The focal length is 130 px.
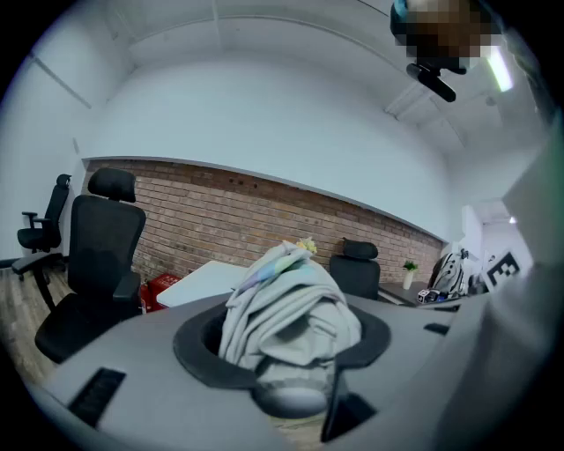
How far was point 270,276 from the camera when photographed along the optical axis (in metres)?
0.074

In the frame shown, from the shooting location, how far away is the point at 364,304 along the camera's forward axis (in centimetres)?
7.3

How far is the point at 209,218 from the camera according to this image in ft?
3.098

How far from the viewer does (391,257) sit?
3.967ft

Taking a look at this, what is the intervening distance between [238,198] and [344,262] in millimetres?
951

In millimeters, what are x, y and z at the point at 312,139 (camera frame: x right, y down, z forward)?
(242, -677, 935)

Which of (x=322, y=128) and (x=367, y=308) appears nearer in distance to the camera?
(x=367, y=308)

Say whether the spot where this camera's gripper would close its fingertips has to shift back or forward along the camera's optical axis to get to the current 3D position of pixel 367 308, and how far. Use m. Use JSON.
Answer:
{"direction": "back", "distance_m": 0.043}

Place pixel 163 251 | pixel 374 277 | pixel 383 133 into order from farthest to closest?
pixel 383 133, pixel 374 277, pixel 163 251

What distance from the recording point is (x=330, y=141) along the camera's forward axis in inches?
37.70

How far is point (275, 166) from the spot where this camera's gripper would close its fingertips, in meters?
0.909

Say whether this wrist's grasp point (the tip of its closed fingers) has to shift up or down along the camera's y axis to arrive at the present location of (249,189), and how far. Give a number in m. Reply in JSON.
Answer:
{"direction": "up", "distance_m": 0.327}

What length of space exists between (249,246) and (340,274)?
2.333ft

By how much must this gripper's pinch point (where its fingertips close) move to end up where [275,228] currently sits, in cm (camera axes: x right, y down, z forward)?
(-5.7, -2.6, 90.7)

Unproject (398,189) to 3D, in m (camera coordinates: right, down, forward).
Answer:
(1.188, -0.358, 1.075)

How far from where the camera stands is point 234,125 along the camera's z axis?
852 mm

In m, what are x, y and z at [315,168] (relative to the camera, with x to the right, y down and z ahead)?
(0.248, -0.420, 0.933)

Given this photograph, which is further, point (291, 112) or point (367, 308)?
point (291, 112)

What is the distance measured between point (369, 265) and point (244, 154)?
133.3 cm

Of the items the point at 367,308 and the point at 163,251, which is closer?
the point at 367,308

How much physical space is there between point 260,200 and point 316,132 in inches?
28.61

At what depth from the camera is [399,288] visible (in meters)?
1.018

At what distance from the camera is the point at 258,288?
0.072 m

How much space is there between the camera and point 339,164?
966 mm

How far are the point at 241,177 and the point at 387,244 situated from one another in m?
1.573

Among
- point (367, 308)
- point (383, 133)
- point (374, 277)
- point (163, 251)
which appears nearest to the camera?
point (367, 308)

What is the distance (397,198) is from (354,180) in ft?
1.841
